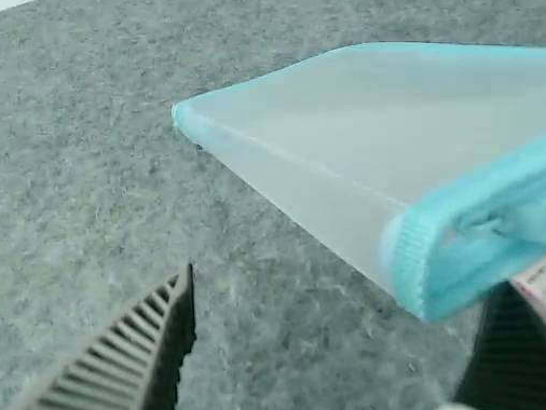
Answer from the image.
which of the point at (40, 399) and the point at (466, 214) does the camera see from farther away
Tell me briefly. -> The point at (466, 214).
What's nearer the camera in this picture, the point at (216, 404) or the point at (141, 214)? Answer in a sentence. -> The nearer one is the point at (216, 404).
depth of the point at (377, 41)
Tell me briefly. -> Approximately 13.3 inches.
What's the z-distance of the point at (180, 398) from the camera? Tell me briefly. -> About 8.6 inches from the camera.
